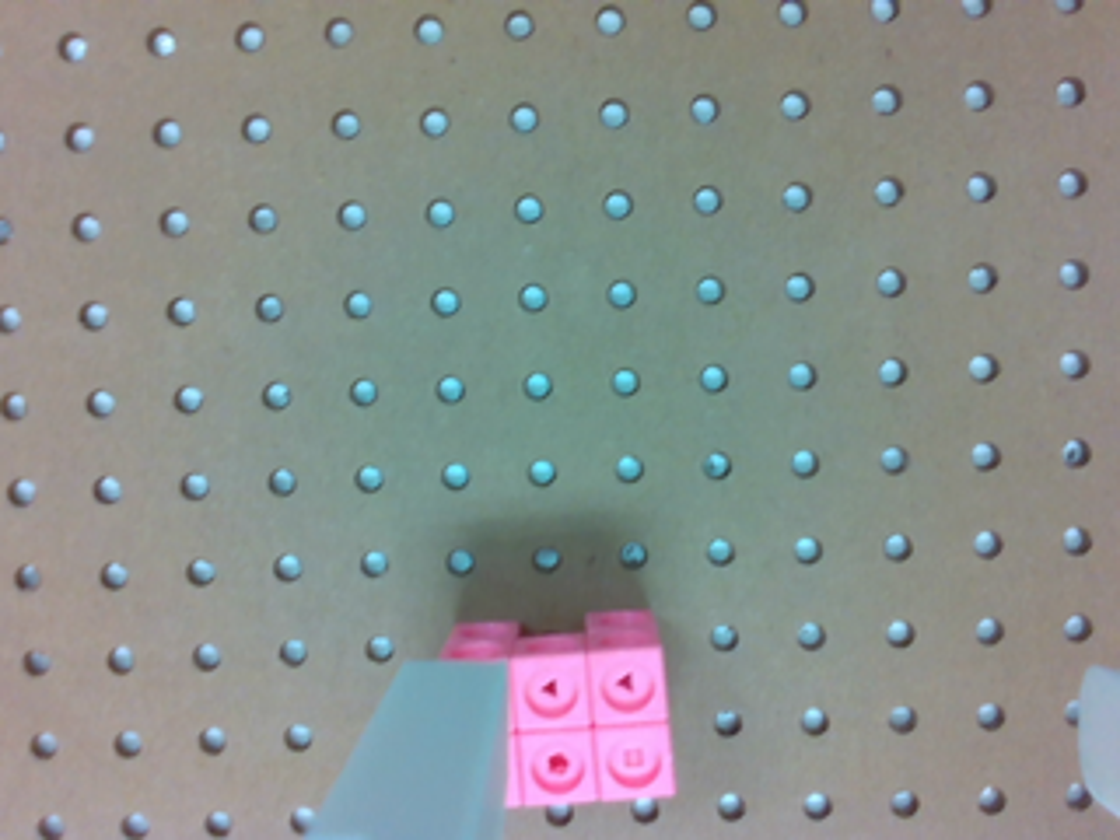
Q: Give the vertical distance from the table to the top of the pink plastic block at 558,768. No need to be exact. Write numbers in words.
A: four centimetres
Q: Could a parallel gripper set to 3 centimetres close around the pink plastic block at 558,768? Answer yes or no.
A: yes
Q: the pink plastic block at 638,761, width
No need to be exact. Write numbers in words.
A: two centimetres
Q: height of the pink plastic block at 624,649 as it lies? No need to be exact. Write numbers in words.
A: four centimetres
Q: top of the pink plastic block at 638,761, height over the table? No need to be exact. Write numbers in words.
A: four centimetres
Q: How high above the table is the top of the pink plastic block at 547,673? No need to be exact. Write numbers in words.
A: four centimetres
